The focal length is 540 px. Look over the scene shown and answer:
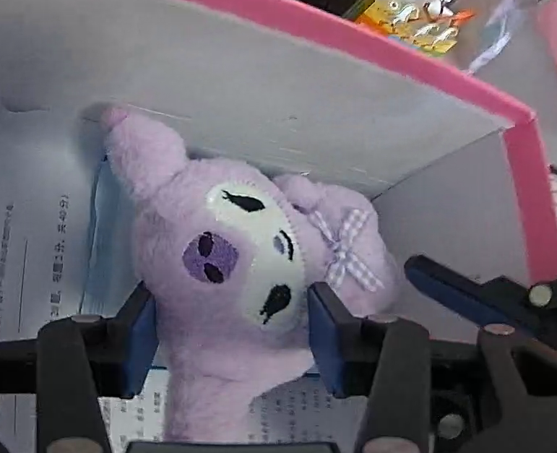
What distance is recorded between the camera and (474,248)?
20.3cm

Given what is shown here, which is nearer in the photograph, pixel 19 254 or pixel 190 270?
pixel 190 270

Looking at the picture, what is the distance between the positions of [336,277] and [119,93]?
0.306 ft

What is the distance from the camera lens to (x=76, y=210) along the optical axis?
0.194 meters

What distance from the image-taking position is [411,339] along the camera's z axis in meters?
0.104

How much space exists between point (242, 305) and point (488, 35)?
1.201 metres

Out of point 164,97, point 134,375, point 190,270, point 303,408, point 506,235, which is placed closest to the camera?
point 134,375

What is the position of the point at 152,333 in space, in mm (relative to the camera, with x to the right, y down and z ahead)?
(-33, 29, 138)

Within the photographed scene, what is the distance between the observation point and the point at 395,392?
82 mm

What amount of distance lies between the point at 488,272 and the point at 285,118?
0.318ft

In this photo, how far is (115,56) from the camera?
14.8 centimetres

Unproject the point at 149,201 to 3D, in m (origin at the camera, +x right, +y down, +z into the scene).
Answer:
(-0.039, -0.007, 0.160)

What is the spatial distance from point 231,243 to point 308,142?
0.067 meters

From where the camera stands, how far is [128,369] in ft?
0.354

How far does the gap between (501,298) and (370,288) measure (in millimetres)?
46

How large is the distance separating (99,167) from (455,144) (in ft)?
0.461

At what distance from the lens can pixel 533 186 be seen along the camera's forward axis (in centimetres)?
18.5

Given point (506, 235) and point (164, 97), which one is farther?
point (506, 235)

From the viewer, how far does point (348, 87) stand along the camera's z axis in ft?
0.555

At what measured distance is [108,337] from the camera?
0.114 meters

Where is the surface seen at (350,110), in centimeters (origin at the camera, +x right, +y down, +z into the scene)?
(2.5, -4.0, 18.1)

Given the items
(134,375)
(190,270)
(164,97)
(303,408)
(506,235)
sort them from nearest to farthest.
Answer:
(134,375) → (190,270) → (164,97) → (506,235) → (303,408)

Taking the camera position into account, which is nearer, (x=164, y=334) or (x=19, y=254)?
(x=164, y=334)
